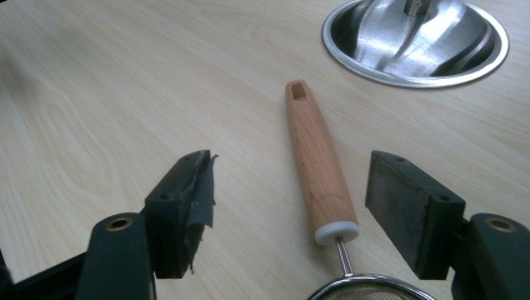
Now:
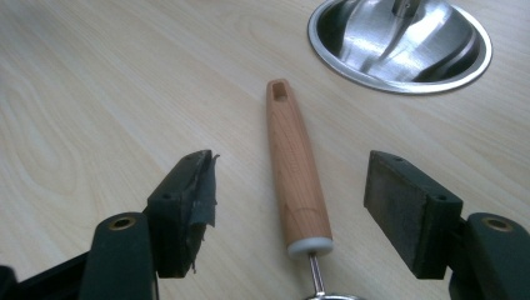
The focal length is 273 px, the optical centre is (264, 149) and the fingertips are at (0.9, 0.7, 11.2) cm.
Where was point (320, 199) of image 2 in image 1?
[344, 186]
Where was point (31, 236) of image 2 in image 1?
[73, 232]
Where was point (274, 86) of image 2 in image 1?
[292, 87]
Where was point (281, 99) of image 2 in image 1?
[300, 99]
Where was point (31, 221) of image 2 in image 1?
[73, 218]
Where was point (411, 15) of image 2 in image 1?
[423, 14]
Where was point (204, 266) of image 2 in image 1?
[233, 256]
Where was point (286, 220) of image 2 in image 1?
[312, 207]
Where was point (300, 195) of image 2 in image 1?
[324, 183]
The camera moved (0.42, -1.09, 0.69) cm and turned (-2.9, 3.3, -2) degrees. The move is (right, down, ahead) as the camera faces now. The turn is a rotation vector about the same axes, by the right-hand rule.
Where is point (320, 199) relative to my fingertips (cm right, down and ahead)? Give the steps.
In image 1: (344, 186)
Lens distortion: small
Corrected for the turn = (344, 186) rotated by (2.9, -3.3, 2) degrees = (326, 174)
Parallax in y = 174 - 199 = -25 px
Pixels from centre = 174 - 149 = 25 px
Depth = (focal length · move down - pixels from centre · move ahead) / parallax = (273 · (-1.09) - 25 · 0.69) / (-25) = (-297.57 - 17.25) / (-25) = -314.82 / (-25) = 12.6 cm
Right of the camera = (x - centre x) · depth / focal length = (320 - 264) · 12.6 / 273 = 2.6 cm
Down from the camera = (y - centre y) · depth / focal length = (199 - 149) · 12.6 / 273 = 2.3 cm
Offset = (right, down, depth) - fingertips = (2.6, 2.3, 12.6) - (0.9, 0.7, 11.2) = (1.7, 1.6, 1.4) cm
Between the fingers? no
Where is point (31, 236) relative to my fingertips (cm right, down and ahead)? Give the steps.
In image 1: (73, 232)
Lens distortion: small
Corrected for the turn = (73, 232) rotated by (2.9, -3.3, 2) degrees = (49, 213)
Parallax in y = 213 - 236 = -23 px
Pixels from centre = 213 - 149 = 64 px
Depth = (focal length · move down - pixels from centre · move ahead) / parallax = (273 · (-1.09) - 64 · 0.69) / (-23) = (-297.57 - 44.16) / (-23) = -341.73 / (-23) = 14.9 cm
Right of the camera = (x - centre x) · depth / focal length = (31 - 264) · 14.9 / 273 = -12.7 cm
Down from the camera = (y - centre y) · depth / focal length = (236 - 149) · 14.9 / 273 = 4.7 cm
Offset = (right, down, depth) - fingertips = (-12.7, 4.7, 14.9) - (0.9, 0.7, 11.2) = (-13.6, 4.0, 3.7) cm
Between the fingers? no
